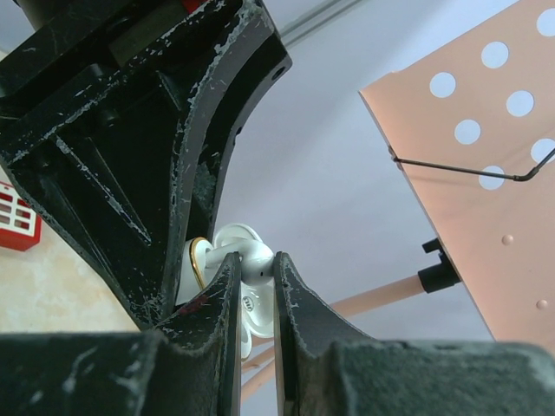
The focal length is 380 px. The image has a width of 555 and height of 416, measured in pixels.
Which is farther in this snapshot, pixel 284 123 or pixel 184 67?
pixel 284 123

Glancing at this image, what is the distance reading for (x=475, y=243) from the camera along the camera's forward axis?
0.31m

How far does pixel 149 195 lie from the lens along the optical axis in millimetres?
131

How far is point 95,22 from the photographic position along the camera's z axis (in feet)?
0.36

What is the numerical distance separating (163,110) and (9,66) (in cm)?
4.7

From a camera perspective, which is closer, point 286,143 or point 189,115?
point 189,115

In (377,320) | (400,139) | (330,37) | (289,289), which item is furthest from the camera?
(330,37)

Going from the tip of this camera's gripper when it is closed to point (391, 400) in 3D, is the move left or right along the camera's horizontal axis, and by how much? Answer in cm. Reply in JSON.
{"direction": "right", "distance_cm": 1.6}

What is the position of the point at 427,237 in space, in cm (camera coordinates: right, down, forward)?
(25.3, 5.0, 63.3)

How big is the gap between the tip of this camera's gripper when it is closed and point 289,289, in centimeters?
4.6

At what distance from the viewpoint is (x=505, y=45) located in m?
0.29

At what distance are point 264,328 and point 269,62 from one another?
0.341ft

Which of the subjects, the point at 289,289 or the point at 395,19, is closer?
the point at 289,289

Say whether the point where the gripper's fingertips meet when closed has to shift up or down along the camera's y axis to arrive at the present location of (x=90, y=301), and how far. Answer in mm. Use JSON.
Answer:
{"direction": "down", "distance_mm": 105}

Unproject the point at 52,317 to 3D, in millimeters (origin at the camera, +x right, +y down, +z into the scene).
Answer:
(-272, 132, 443)

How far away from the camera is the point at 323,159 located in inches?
28.06

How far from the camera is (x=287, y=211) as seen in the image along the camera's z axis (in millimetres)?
724

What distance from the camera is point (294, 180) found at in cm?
72.8

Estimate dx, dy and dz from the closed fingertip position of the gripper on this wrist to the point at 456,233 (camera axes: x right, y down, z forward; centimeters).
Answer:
(15.5, 0.0, 16.3)

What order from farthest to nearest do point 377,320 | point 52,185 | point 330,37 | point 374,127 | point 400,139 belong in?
point 330,37 → point 374,127 → point 377,320 → point 400,139 → point 52,185

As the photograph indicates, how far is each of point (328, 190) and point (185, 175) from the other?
58.9cm

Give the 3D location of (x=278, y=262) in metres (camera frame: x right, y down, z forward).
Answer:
(0.000, 0.019, 0.131)

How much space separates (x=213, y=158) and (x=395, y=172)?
1.836ft

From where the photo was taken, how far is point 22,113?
12.0cm

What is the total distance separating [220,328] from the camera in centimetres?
7.7

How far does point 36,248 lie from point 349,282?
480mm

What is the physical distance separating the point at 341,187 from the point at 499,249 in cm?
39.3
